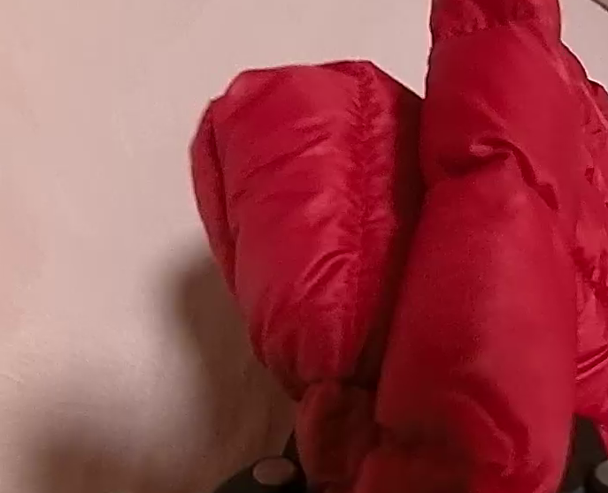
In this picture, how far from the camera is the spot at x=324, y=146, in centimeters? 10.4 cm.
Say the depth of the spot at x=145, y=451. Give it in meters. 0.177 m.
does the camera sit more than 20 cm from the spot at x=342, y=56 Yes.
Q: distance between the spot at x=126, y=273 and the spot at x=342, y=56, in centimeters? 19.9 cm.
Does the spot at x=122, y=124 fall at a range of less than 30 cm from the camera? Yes.
